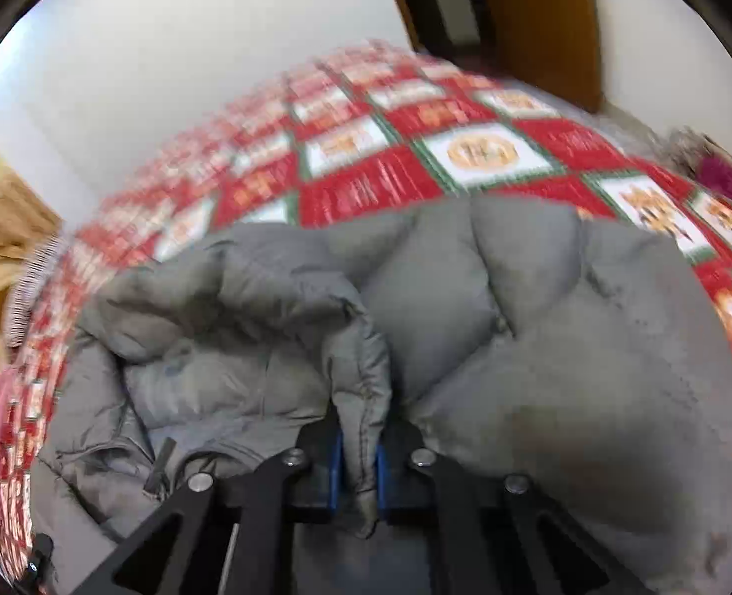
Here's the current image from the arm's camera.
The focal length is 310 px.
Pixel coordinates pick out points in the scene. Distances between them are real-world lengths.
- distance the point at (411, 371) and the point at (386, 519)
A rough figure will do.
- 5 centimeters
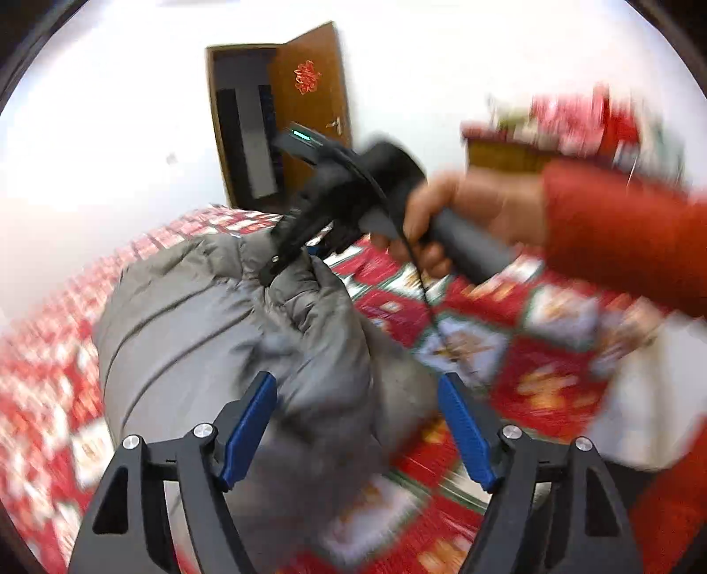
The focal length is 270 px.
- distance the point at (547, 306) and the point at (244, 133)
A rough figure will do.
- 453 centimeters
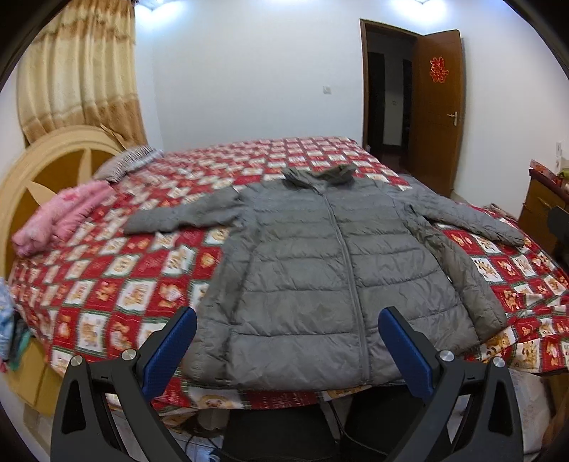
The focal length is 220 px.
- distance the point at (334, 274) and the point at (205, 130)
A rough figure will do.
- 257 centimeters
